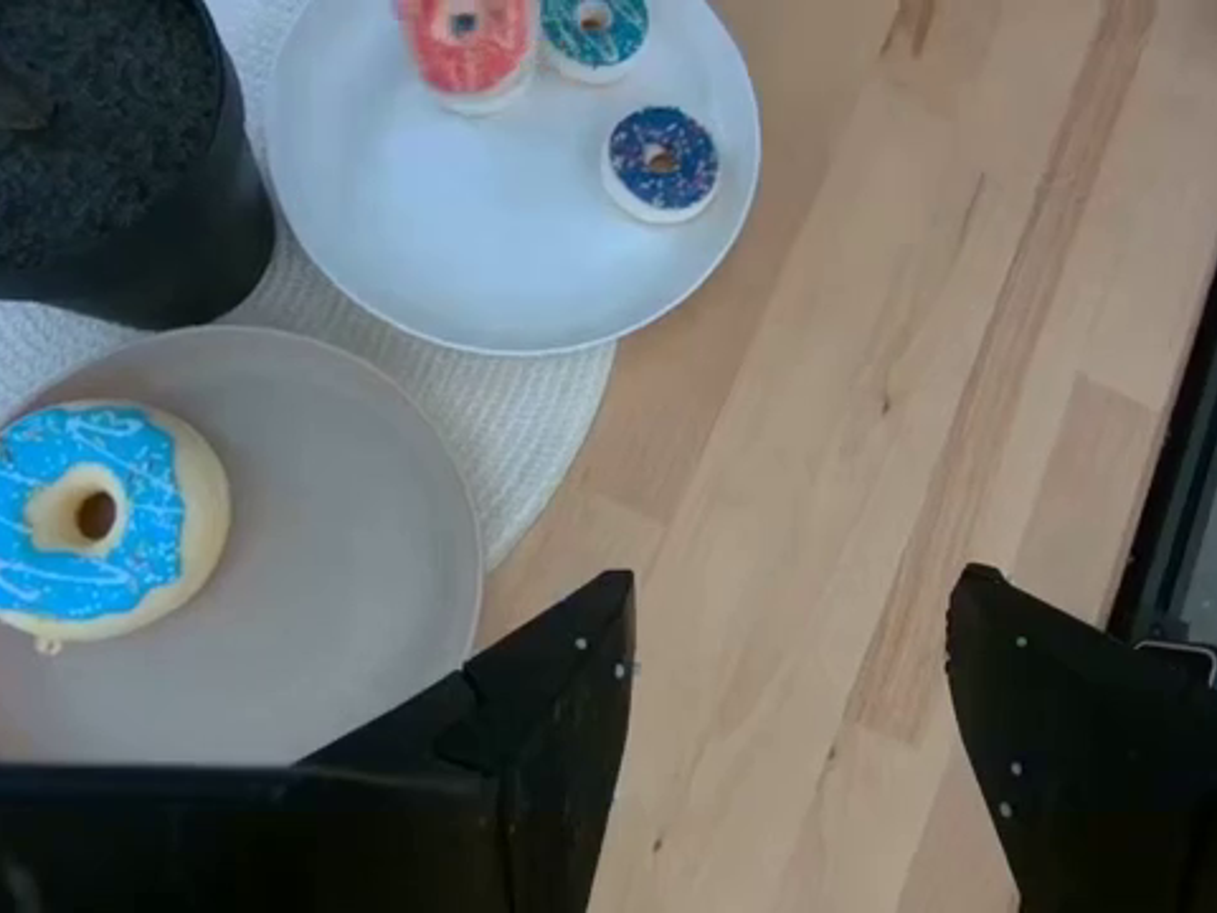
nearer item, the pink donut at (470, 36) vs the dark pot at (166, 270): dark pot
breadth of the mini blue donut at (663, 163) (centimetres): 4.7
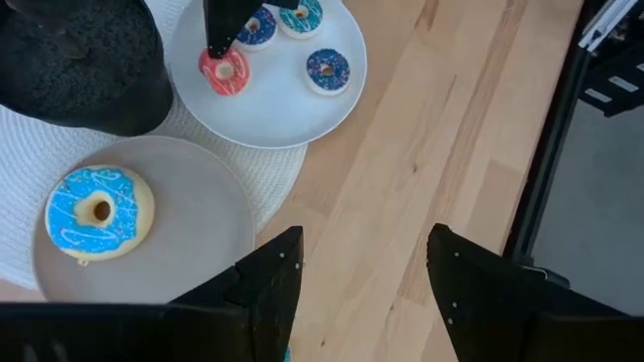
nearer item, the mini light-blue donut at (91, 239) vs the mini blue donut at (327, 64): mini light-blue donut
